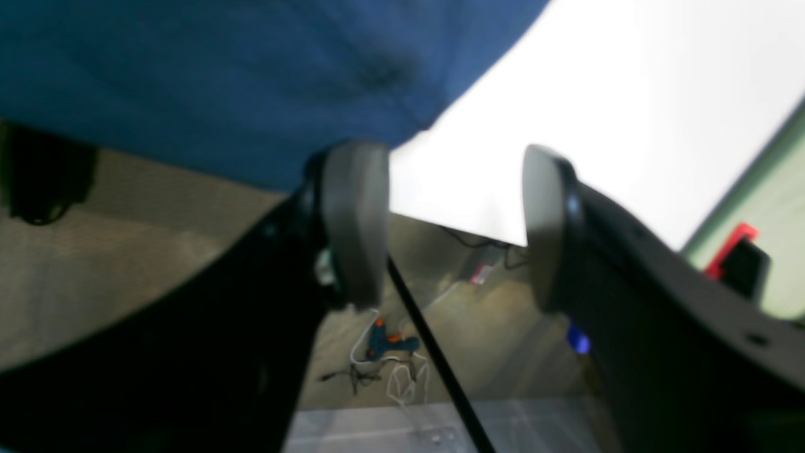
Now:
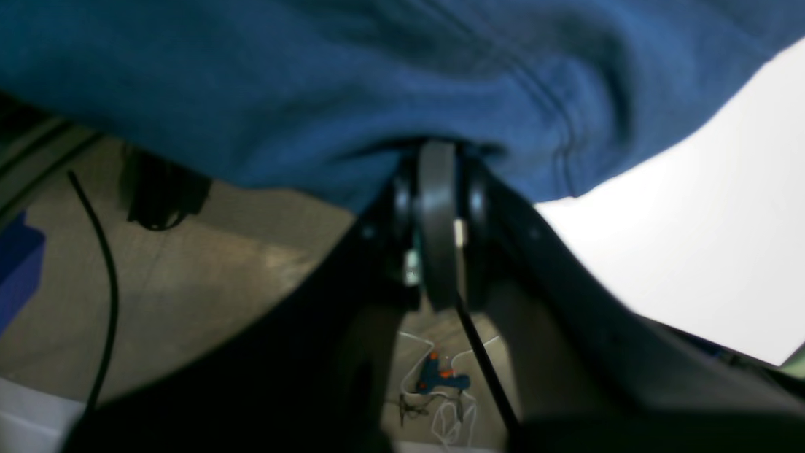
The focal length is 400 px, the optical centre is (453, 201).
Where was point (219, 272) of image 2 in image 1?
[126, 265]
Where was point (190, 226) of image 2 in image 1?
[80, 217]
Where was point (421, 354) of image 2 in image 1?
[367, 323]
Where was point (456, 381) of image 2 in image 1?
[406, 344]
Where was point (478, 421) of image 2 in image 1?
[432, 378]
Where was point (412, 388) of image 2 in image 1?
[362, 357]
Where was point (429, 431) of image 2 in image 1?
[384, 395]
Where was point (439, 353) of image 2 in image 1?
[385, 319]
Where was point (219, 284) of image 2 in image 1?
[128, 278]
